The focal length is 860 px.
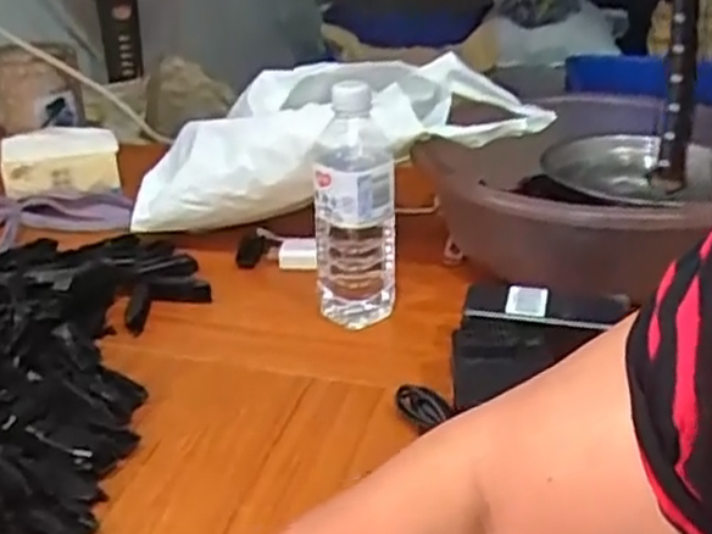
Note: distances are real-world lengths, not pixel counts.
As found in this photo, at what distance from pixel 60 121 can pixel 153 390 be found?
1.828 ft

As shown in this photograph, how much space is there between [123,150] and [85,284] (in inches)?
15.53

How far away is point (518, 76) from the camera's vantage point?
2.088 meters

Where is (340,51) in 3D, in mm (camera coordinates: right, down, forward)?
(-39, -545, 2188)

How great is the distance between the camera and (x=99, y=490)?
570 millimetres

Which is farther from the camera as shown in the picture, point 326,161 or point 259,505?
point 326,161

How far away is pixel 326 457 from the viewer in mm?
605

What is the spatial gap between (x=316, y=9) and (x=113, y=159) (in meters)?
1.316

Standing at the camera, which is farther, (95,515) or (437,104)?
(437,104)

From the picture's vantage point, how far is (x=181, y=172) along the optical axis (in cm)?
86.0

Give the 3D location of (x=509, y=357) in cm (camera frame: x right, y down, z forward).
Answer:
(11.0, 6.5, 62.2)

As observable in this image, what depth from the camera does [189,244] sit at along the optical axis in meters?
0.893

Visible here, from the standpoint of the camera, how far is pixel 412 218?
0.948m

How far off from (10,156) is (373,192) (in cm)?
50.6

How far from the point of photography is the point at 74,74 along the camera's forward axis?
3.570 feet

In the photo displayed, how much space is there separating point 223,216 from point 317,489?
36.6 centimetres

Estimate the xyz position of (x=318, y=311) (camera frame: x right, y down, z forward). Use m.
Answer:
(-0.034, 0.041, 0.785)

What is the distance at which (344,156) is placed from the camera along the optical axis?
2.341ft

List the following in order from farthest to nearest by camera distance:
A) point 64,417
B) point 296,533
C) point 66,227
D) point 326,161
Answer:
point 66,227 → point 326,161 → point 64,417 → point 296,533

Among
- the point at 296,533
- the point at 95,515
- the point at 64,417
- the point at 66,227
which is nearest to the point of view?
the point at 296,533

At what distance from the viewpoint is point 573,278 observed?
77.9 cm

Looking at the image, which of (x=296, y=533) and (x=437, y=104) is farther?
(x=437, y=104)

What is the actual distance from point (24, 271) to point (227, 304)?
0.185 metres
